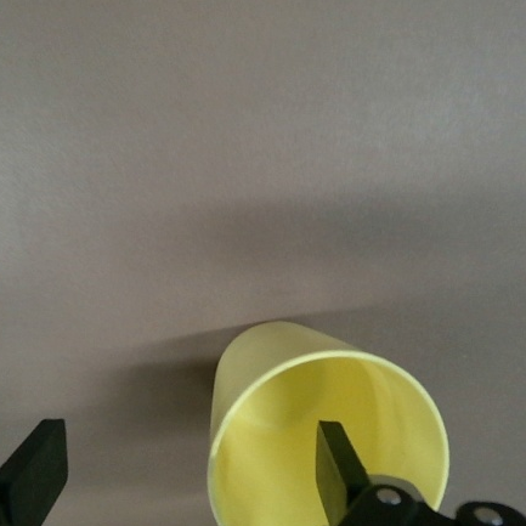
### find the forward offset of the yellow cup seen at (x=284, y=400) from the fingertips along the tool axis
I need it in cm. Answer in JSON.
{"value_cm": 5.1}

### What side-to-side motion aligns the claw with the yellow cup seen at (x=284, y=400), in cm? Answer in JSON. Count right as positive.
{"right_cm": 4.0}

